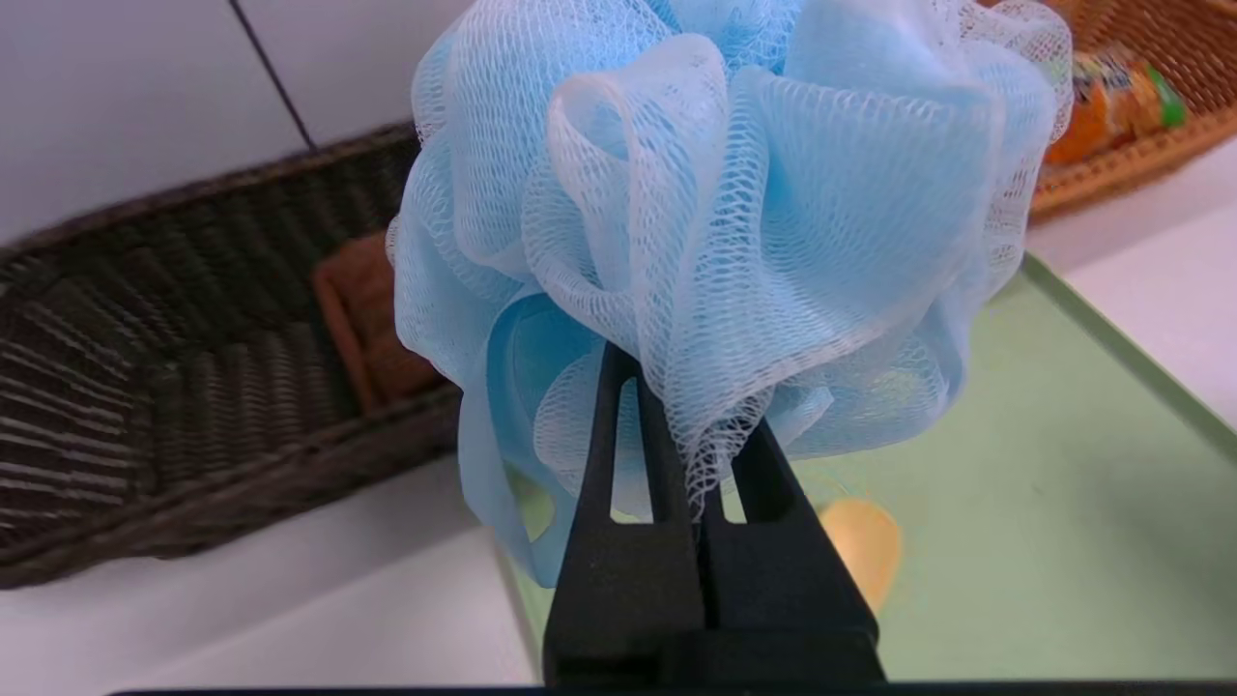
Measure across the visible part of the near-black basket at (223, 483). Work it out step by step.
Real size ~ 18.7 cm
Opposite edges: (159, 194), (256, 529)
Apparent size = sqrt((256 - 159)**2 + (529 - 194)**2) = 349 px
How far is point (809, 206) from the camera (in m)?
0.12
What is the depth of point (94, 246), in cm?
33.0
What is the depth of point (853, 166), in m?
0.11
